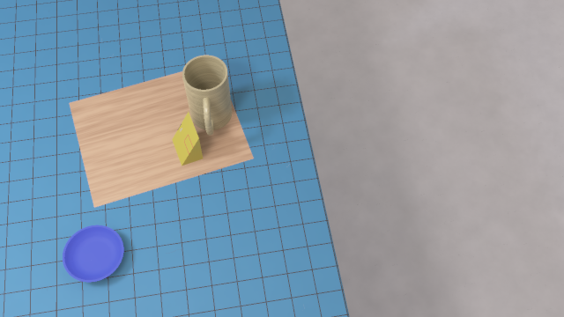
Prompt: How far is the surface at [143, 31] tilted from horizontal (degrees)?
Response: 0

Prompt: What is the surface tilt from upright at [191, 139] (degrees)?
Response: 29

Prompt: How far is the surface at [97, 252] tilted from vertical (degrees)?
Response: 90

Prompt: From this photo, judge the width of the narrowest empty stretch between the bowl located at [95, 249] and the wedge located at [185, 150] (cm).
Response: 14.6

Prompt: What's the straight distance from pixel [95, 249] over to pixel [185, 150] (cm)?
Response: 19.9

